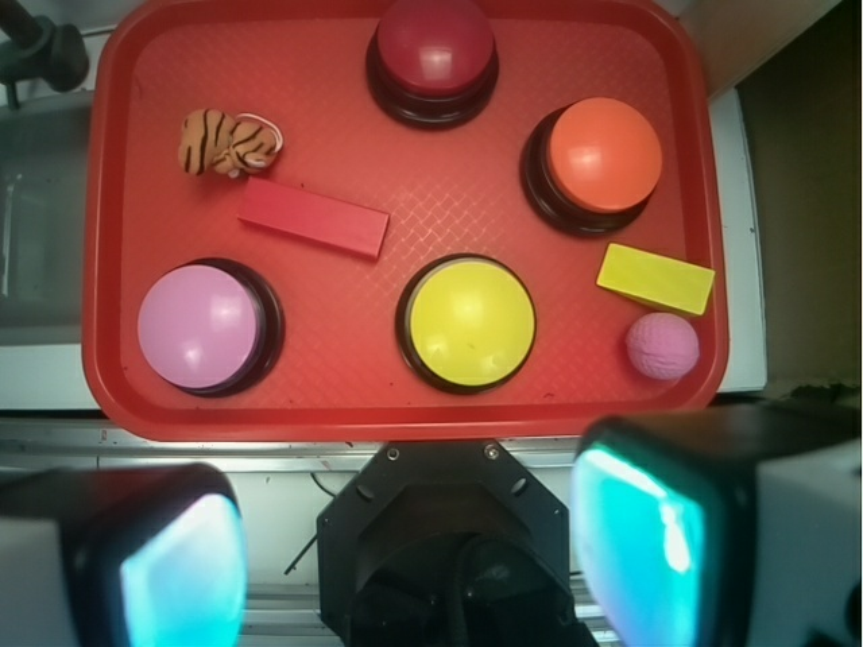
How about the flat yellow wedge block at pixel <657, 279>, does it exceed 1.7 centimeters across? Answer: Yes.
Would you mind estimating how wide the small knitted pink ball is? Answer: Around 4.2 centimeters.
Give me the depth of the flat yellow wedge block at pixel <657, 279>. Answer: Around 27.2 centimeters.
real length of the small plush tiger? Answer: Around 5.5 centimeters.
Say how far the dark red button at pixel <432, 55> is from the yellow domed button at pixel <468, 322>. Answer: Around 15.3 centimeters.
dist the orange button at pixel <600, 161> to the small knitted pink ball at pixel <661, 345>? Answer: Around 11.3 centimeters.
